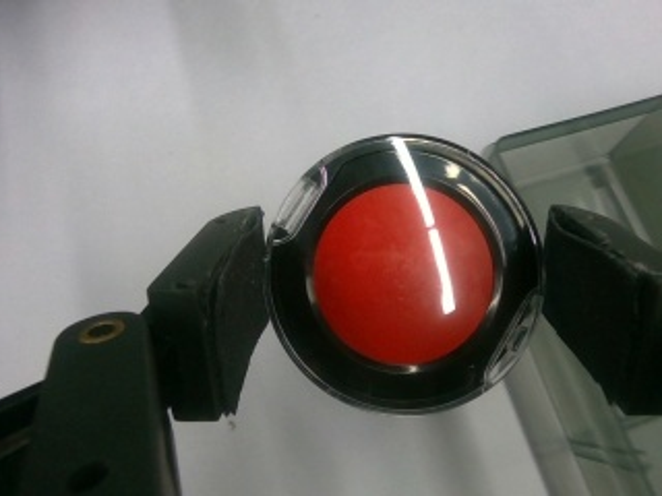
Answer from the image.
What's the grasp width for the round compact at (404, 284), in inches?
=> roughly 2.1 inches
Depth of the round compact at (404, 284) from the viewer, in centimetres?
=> roughly 8.8 centimetres
